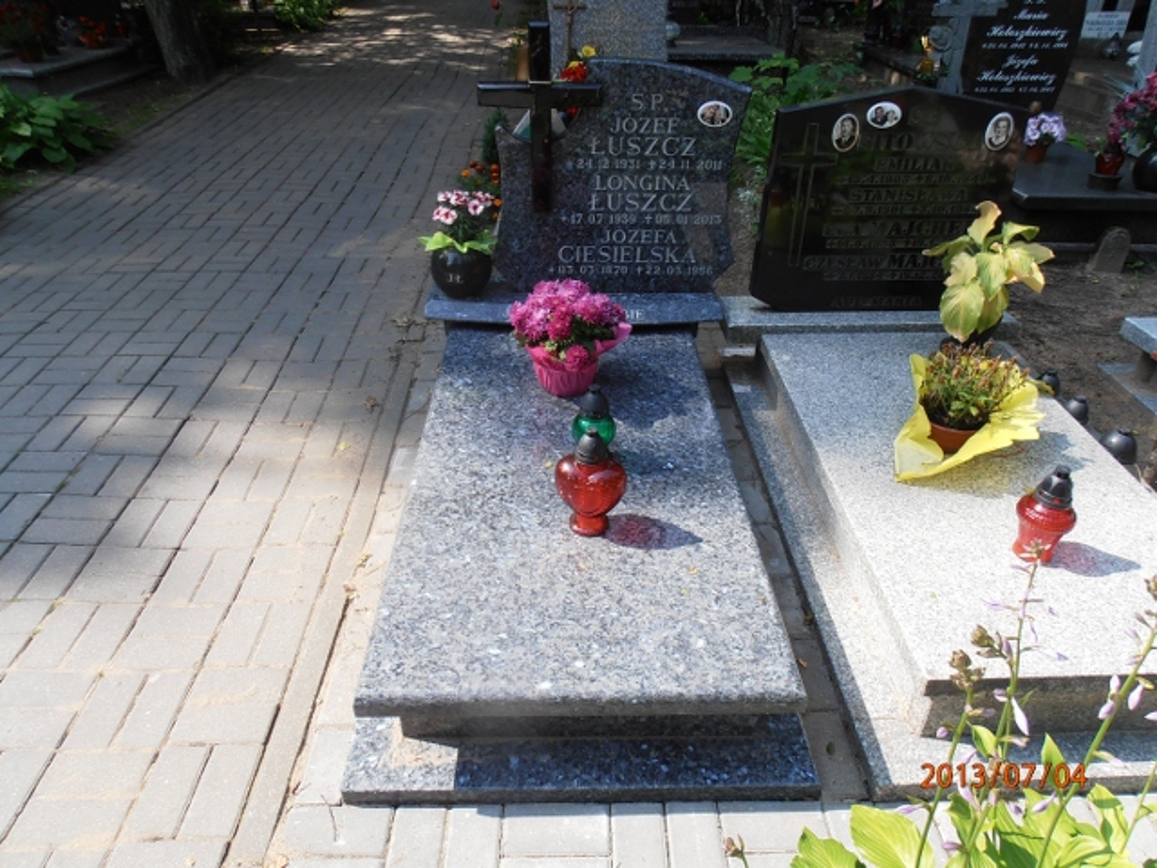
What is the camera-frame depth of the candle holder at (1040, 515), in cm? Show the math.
Edge pixels: (1054, 468), (1046, 564)
Physical span across the view ≈ 20.7 cm
Span in pixels = √((1054 − 1046)² + (564 − 468)²) = 96 px
Focal length ≈ 800 px
Depth = focal length × physical span / span in pixels = 800 × 20.7 / 96 = 172.5 cm
